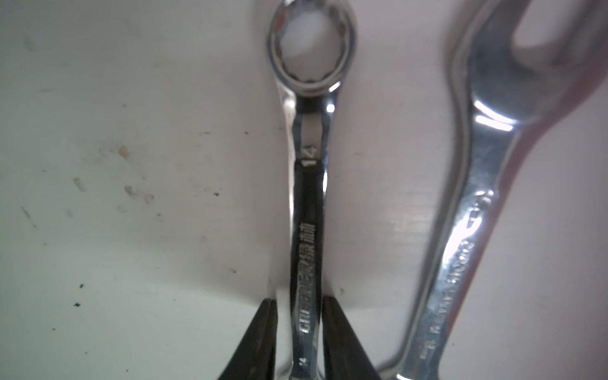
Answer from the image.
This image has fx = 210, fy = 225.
Q: In the gripper frame, what's the up/down move from the current aim to the small wrench at (x=307, y=197)?
a) down 2 inches
b) up 2 inches
A: b
